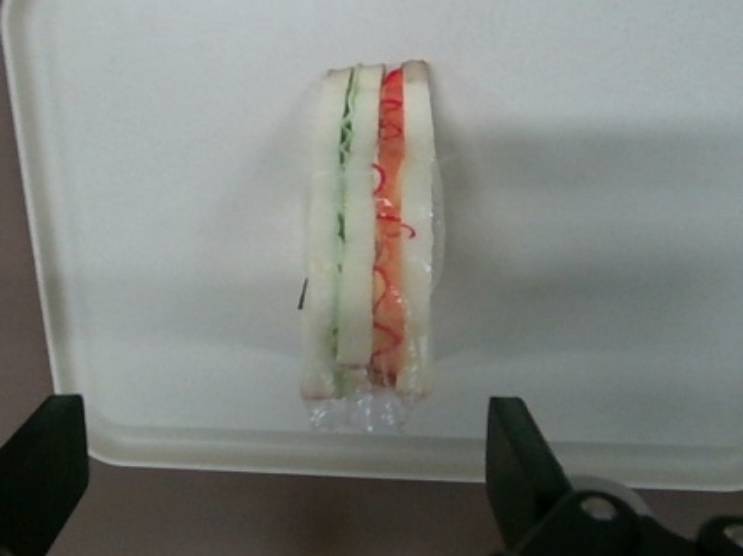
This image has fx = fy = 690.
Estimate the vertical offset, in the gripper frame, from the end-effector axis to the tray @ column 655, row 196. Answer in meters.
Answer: You'd move 0.022 m up.
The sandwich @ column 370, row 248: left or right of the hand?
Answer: It's right for the sandwich @ column 370, row 248.
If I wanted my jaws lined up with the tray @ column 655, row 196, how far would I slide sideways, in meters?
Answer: Looks like 0.158 m right.
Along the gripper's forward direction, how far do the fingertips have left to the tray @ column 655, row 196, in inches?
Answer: The tray @ column 655, row 196: 6.2 in.
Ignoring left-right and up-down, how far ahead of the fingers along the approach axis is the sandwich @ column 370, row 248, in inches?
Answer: Close to 3.9 in.
